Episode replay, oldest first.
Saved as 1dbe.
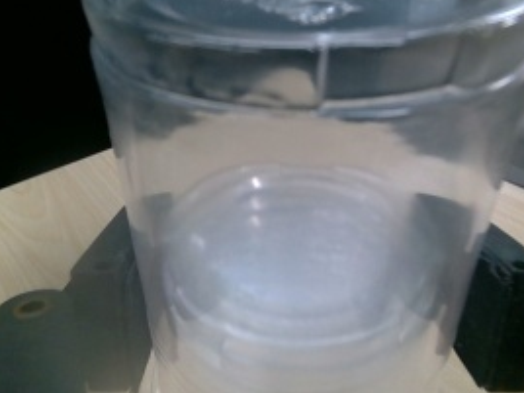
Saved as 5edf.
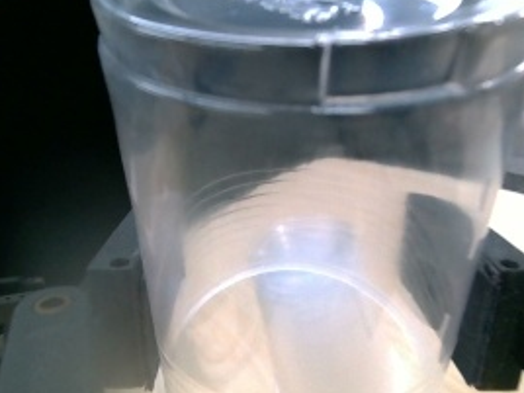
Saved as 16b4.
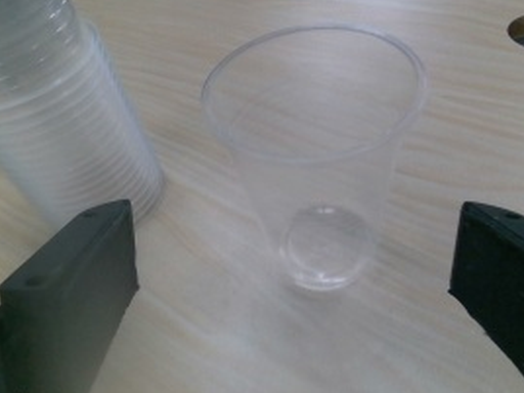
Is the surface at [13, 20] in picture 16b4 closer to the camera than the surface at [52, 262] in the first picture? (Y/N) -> Y
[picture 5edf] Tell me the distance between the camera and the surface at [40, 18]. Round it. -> approx. 1.09 m
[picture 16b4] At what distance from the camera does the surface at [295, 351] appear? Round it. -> approx. 0.17 m
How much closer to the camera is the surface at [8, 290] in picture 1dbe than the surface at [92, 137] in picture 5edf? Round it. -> 0.91 m
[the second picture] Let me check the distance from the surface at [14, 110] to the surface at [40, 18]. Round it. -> approx. 0.25 m
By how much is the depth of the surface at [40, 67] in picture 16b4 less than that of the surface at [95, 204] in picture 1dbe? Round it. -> 0.23 m
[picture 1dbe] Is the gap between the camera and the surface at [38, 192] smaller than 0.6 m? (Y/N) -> Y
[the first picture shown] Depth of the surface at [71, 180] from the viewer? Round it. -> approx. 0.42 m
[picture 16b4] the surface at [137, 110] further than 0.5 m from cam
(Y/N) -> N
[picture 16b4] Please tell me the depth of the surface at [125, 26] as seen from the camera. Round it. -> approx. 0.39 m
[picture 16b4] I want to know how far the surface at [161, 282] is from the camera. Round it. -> approx. 0.20 m
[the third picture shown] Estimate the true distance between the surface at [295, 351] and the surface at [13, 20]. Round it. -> approx. 0.16 m
